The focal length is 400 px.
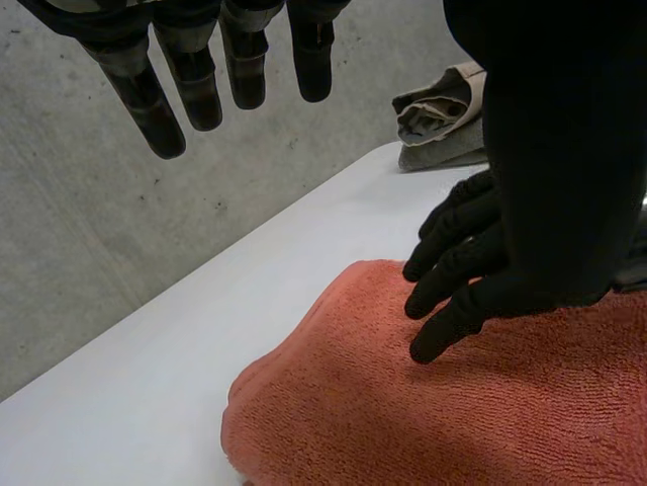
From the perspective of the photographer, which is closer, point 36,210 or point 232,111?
point 36,210

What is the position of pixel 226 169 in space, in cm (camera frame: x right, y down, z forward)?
(-18.3, -14.4, 74.3)

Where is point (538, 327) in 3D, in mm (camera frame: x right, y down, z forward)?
(116, 44, 215)

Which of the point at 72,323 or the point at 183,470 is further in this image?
the point at 72,323

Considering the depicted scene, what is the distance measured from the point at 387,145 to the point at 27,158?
0.692 meters

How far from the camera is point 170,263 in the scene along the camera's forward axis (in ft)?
2.261

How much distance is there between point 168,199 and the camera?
2.234 feet

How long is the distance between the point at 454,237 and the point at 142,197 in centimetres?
58.2

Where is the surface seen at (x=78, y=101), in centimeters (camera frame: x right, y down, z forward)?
(-37.1, -21.8, 59.2)

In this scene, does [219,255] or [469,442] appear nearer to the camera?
[469,442]

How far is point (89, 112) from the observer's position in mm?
601

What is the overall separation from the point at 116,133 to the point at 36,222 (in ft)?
0.584

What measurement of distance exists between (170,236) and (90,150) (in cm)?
17.9

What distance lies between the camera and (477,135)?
1.744ft

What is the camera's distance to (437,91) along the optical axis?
592mm

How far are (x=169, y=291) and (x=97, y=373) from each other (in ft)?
0.639

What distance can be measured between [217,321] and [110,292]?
270 millimetres

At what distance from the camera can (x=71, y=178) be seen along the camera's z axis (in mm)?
593

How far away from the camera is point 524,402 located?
190 millimetres

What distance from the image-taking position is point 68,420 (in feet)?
1.367

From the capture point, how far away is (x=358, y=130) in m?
0.936

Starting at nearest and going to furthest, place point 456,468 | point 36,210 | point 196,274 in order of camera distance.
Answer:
point 456,468
point 36,210
point 196,274

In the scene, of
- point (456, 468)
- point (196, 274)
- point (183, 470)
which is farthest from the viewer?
point (196, 274)
